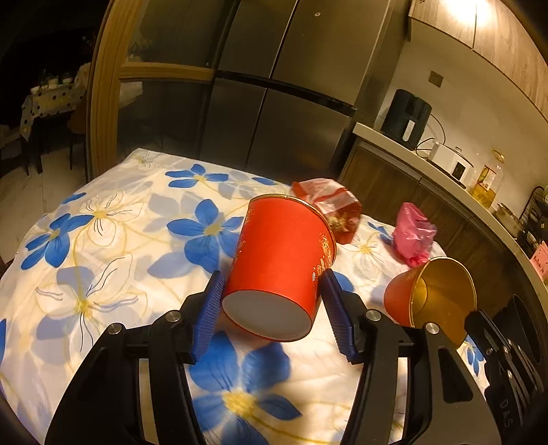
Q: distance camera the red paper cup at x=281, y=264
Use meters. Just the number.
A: 0.107
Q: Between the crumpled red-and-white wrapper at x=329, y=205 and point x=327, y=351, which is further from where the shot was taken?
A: crumpled red-and-white wrapper at x=329, y=205
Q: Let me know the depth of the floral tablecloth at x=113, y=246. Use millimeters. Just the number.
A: 158
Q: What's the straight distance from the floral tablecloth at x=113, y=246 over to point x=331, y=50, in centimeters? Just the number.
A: 83.7
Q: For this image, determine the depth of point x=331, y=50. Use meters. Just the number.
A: 0.550
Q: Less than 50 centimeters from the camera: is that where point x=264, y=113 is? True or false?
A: False.
